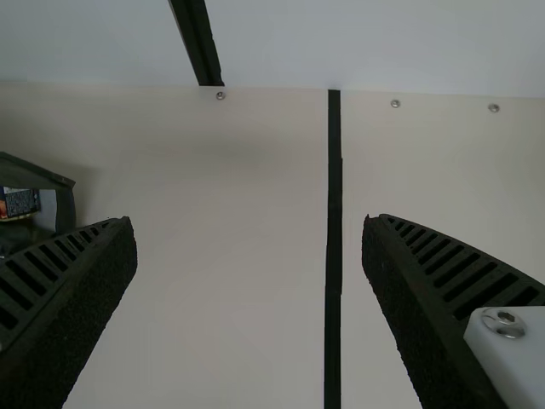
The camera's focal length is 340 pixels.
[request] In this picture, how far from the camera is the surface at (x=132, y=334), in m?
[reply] The depth is 0.382 meters.
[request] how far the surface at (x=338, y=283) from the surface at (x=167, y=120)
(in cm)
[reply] Close to 32.9 centimeters.
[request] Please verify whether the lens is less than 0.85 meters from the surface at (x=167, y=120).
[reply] yes
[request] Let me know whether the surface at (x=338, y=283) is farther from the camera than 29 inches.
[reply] no
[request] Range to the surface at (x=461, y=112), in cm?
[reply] Looks like 47.4 centimeters.
